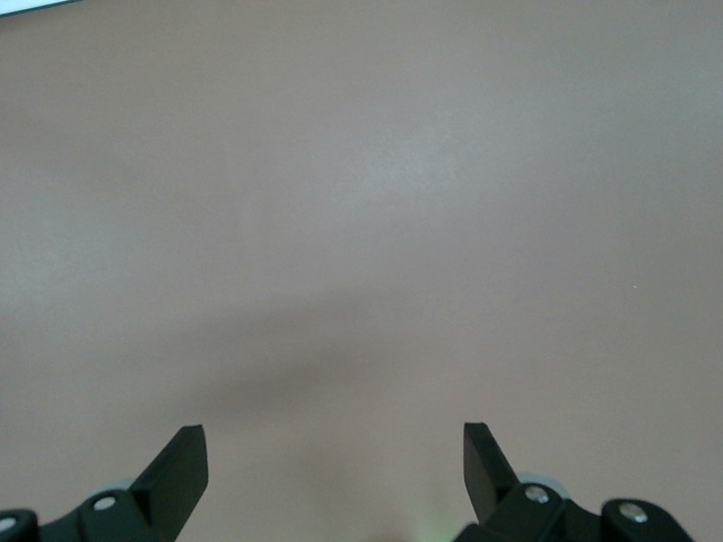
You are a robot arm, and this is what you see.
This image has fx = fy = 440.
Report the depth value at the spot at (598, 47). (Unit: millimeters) 630 mm.
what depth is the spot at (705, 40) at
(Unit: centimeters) 62.9 cm.
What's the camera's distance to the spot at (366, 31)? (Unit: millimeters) 625 mm.
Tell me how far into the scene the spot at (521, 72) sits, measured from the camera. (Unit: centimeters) 63.4 cm.
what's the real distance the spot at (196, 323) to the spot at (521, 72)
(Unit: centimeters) 61.5 cm.
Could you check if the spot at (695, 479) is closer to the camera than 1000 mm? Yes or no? Yes.
